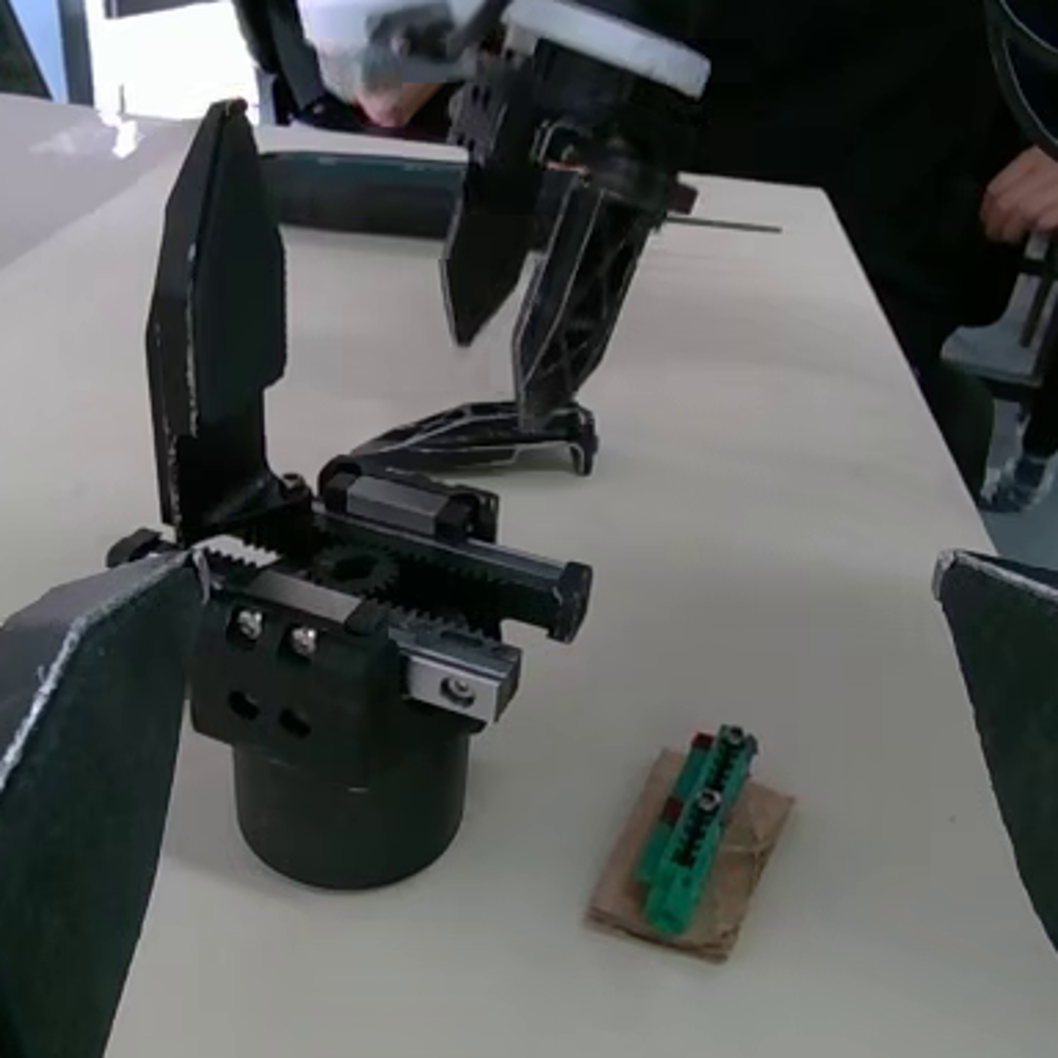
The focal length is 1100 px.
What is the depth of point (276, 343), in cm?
19.6
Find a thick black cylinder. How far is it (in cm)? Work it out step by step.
Pixel: (334, 838)
Endpoints: (240, 824), (460, 808)
Size in pixels = √((460 - 240)² + (824 - 808)²) = 221 px
Actual size ≈ 4.3 cm
Distance = focal length · actual size / size in pixels = 1100 · 4.3 / 221 = 21.4 cm
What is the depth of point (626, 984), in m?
0.20
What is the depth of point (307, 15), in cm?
28.1
